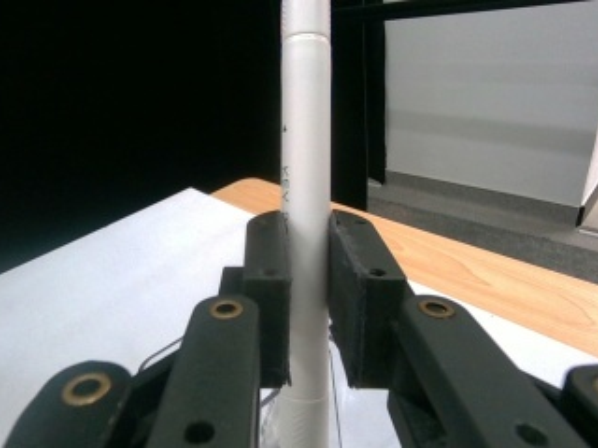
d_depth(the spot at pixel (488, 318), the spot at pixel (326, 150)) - 0.188 meters
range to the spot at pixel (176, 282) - 0.358 meters
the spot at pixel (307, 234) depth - 0.091 meters
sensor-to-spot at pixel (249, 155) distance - 1.183 meters
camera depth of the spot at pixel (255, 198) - 0.526 meters
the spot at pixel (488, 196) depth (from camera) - 1.624 meters
